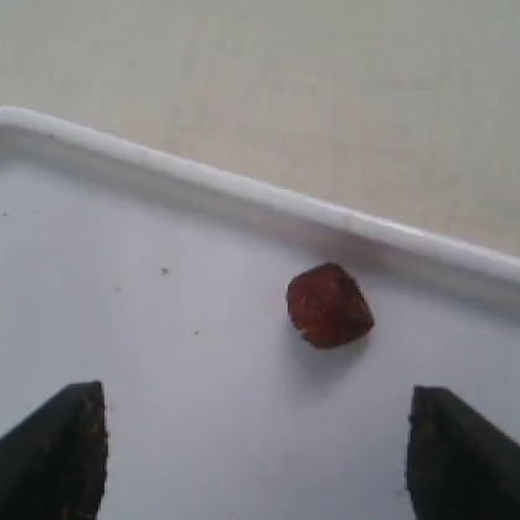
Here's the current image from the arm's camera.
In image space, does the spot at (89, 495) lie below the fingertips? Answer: Yes.
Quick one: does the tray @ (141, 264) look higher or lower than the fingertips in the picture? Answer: Higher.
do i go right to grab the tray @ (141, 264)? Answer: No.
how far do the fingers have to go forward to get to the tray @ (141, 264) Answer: Around 9.9 cm.
